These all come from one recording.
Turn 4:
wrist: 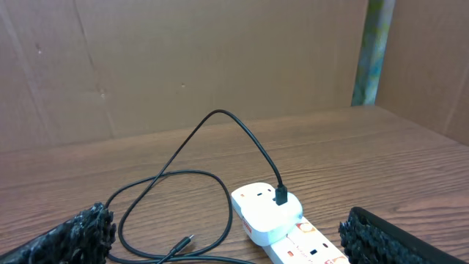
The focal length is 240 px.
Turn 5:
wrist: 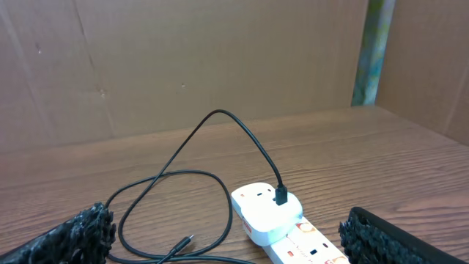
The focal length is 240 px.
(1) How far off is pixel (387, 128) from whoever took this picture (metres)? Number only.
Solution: 0.553
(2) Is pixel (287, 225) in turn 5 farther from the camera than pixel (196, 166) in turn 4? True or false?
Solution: False
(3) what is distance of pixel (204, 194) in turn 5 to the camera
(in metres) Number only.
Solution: 0.385
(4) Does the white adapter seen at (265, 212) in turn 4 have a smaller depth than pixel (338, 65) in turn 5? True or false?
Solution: True
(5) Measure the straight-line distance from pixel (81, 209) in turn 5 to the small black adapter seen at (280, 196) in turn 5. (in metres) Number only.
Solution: 0.314
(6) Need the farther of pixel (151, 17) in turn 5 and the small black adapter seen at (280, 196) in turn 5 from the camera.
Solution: pixel (151, 17) in turn 5
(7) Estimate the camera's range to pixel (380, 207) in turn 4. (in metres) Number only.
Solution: 0.335
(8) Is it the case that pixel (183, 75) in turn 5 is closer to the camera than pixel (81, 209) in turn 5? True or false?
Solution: False
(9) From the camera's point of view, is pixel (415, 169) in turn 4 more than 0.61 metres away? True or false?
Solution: False
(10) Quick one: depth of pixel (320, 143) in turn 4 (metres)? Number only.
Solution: 0.512
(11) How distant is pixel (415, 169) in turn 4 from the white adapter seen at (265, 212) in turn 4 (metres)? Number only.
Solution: 0.312
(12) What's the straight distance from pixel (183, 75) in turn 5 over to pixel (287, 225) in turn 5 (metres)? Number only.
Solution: 0.434
